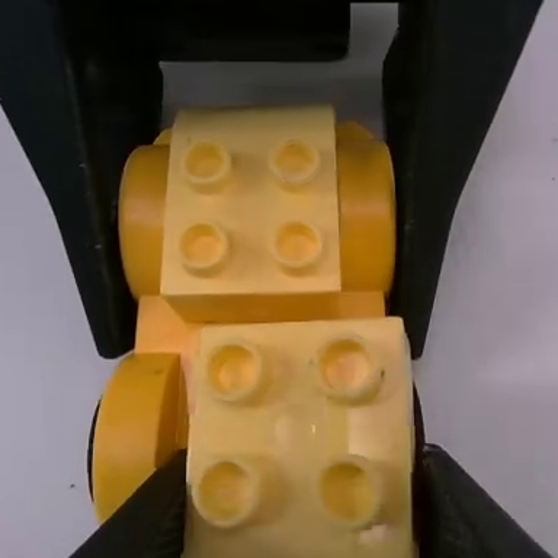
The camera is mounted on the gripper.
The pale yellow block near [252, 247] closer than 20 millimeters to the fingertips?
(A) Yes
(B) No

B

